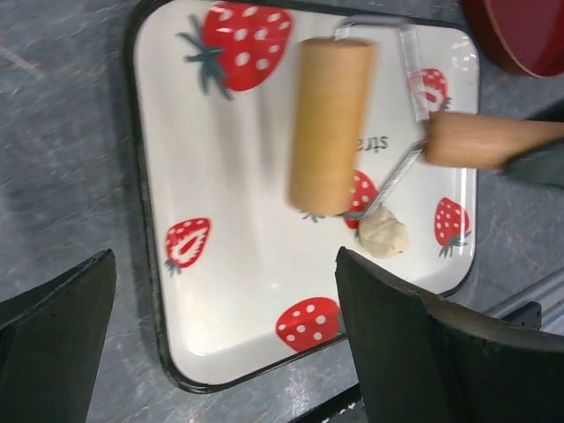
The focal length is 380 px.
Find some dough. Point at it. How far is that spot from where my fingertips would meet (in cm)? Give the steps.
Where the fingertips would meet: pixel (226, 260), depth ≈ 14.9 cm
Dough: pixel (382, 231), depth ≈ 32.3 cm
Ahead = object depth - fingertip depth = 32.3 - 14.9 = 17.4 cm
Right of the fingertips ≈ 13.0 cm
Down from the fingertips ≈ -0.3 cm
Total distance = √(ahead² + right² + down²) = √(17.4² + 13.0² + (-0.3)²) = 21.7 cm
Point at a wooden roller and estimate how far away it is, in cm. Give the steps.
Pixel: (336, 72)
Edge pixels: (324, 214), (338, 39)
Span in the image = √((338 - 324)² + (214 - 39)²) = 176 px
Actual span ≈ 9.3 cm
Distance from the camera = focal length × actual span / span in the image = 380 × 9.3 / 176 = 20.1 cm
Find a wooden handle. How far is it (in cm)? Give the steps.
Pixel: (473, 141)
Edge pixels: (503, 165), (507, 118)
Span in the image = √((507 - 503)² + (165 - 118)²) = 47 px
Actual span ≈ 2.3 cm
Distance from the camera = focal length × actual span / span in the image = 380 × 2.3 / 47 = 18.6 cm
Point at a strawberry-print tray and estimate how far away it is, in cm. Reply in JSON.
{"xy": [242, 253], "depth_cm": 28.2}
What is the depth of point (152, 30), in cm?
22.8
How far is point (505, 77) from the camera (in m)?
0.433
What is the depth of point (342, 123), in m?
0.200
